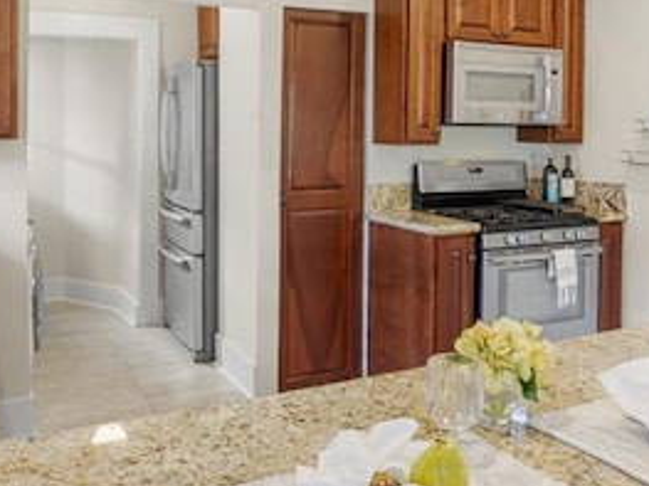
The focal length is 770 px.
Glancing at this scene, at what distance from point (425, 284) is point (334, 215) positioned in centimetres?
72

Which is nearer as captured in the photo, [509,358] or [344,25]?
[509,358]

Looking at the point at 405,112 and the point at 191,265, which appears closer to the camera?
the point at 405,112

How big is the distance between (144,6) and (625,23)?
316cm

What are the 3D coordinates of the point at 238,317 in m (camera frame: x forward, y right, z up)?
(4.39, -0.47, -0.39)

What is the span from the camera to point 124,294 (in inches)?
231

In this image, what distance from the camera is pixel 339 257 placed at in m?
4.23

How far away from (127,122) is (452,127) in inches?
106

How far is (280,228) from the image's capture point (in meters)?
4.07

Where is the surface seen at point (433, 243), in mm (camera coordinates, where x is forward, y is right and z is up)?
(3647, 523, 10)

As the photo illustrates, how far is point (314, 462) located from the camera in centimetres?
122

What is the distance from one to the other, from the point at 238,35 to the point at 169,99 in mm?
993

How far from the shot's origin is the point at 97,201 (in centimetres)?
606

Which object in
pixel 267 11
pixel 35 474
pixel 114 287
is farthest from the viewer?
pixel 114 287

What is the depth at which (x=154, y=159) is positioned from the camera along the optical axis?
5.47 metres

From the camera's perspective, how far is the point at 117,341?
5.21m

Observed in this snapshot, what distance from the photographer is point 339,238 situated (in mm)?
4207

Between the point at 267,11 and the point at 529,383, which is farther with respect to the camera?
the point at 267,11

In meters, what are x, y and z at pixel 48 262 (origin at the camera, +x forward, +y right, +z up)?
(6.24, -2.17, -0.13)

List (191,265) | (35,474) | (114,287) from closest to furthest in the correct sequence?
(35,474)
(191,265)
(114,287)

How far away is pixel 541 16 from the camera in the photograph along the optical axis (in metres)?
4.12

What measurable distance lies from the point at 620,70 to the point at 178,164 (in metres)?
2.72

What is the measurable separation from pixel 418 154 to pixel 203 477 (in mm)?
3272
